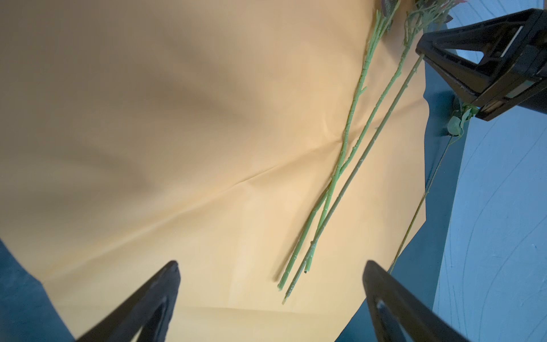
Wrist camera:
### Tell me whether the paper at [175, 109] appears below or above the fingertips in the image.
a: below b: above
b

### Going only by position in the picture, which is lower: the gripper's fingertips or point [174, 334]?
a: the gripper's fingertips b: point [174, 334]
b

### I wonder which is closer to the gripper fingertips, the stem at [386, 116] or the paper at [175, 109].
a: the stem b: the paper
b

